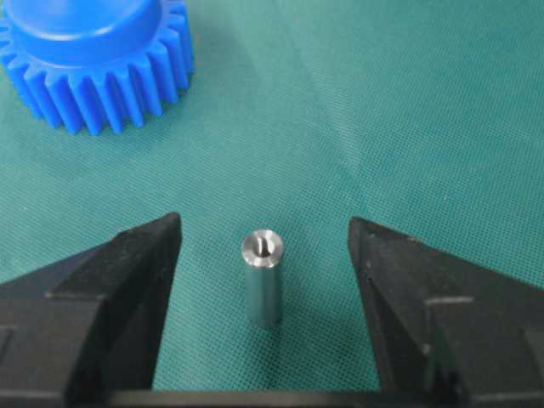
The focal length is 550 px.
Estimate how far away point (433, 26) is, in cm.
26.6
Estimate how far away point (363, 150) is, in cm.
22.7
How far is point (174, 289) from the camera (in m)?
0.196
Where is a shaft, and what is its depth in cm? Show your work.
Position in the image: (262, 285)
Endpoints: (246, 279), (281, 279)
Size in pixels = 281 − 246 = 35 px
Actual size ≈ 1.1 cm
Depth = focal length × actual size ÷ size in pixels = 550 × 1.1 ÷ 35 = 17.3 cm
